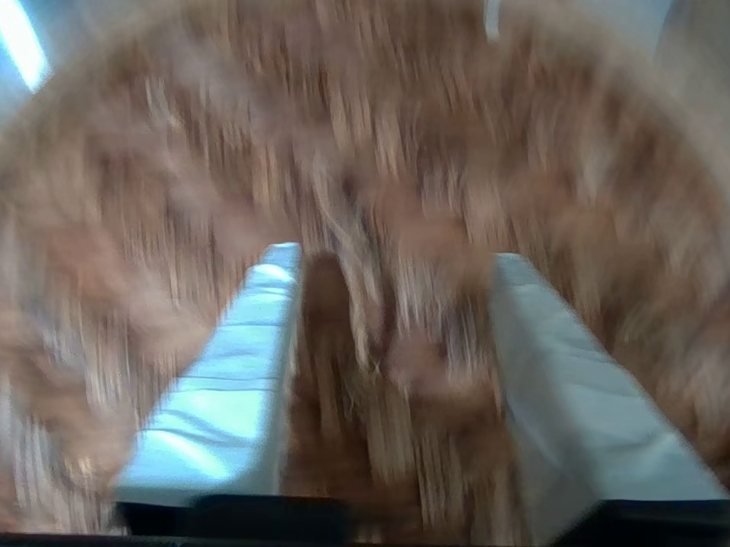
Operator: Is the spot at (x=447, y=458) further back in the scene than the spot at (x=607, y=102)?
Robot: no
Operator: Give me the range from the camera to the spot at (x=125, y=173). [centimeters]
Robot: As far as I can tell, the spot at (x=125, y=173) is 16.1 cm from the camera.
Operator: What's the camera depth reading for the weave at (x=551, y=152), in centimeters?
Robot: The weave at (x=551, y=152) is at a depth of 16.2 cm.
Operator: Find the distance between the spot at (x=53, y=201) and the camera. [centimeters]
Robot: The camera is separated from the spot at (x=53, y=201) by 15.8 cm.
